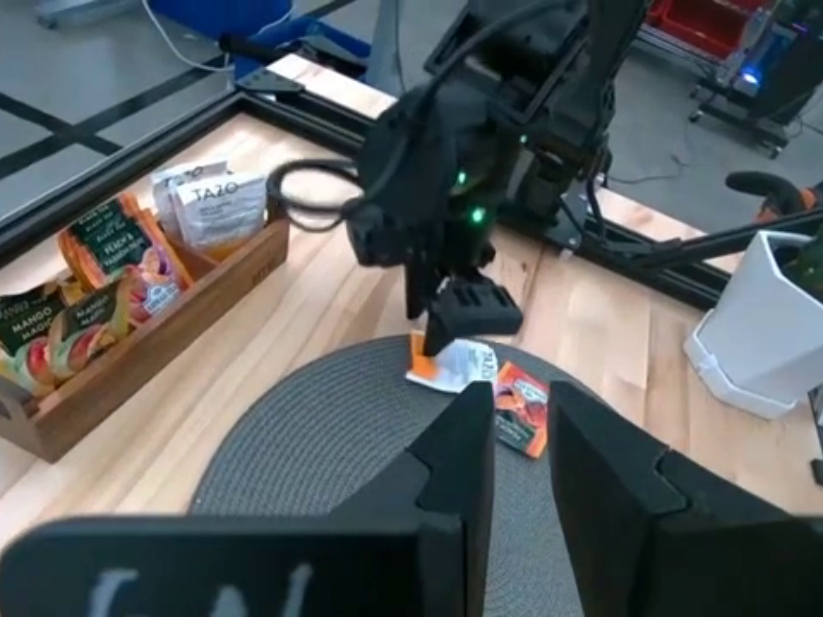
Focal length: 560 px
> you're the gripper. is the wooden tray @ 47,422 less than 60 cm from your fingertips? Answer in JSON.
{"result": true}
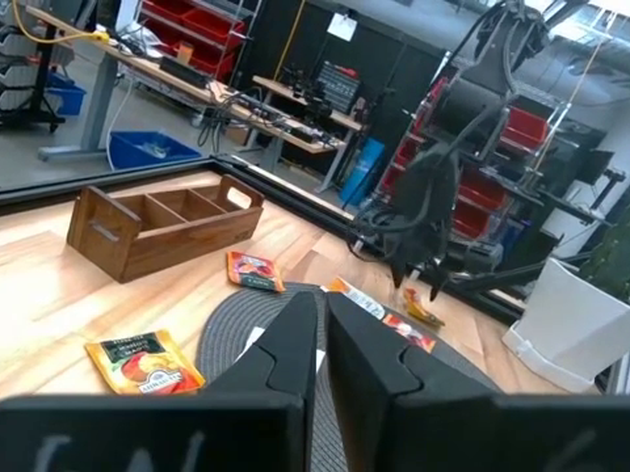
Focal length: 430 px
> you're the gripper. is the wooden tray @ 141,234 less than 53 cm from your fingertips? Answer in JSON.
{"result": true}
